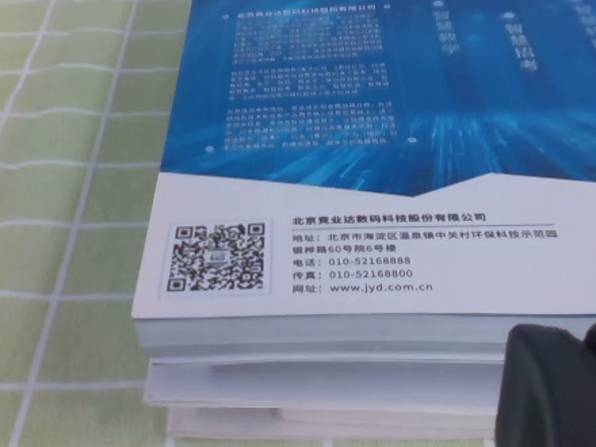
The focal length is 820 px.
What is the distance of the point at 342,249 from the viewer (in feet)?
0.784

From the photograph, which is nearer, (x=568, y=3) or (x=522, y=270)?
(x=522, y=270)

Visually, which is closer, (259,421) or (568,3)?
(259,421)

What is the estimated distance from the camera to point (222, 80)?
30.9cm

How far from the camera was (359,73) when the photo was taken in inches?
12.11

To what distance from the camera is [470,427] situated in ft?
0.851

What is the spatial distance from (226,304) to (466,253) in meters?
0.069

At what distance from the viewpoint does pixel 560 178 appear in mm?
259

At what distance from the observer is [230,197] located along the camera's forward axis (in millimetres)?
258

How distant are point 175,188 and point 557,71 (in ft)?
0.477

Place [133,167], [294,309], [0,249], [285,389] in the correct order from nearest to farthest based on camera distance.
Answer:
[294,309], [285,389], [0,249], [133,167]

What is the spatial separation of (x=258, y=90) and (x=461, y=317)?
125 millimetres

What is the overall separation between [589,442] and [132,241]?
0.262 meters

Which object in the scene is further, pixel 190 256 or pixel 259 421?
pixel 259 421

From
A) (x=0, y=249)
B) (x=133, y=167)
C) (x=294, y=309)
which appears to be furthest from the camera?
(x=133, y=167)

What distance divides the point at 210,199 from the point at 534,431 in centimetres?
16.9

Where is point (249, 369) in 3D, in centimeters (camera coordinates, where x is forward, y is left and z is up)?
(24.9, 1.5, -4.4)

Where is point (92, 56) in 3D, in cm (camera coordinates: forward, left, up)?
(44.3, 11.2, 9.2)

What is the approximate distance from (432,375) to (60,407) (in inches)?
4.82

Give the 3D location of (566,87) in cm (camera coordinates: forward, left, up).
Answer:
(29.5, -9.4, 4.8)

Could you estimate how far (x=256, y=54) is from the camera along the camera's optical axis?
321 millimetres

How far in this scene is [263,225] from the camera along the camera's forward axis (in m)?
0.248

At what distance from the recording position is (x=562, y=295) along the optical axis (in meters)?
0.224
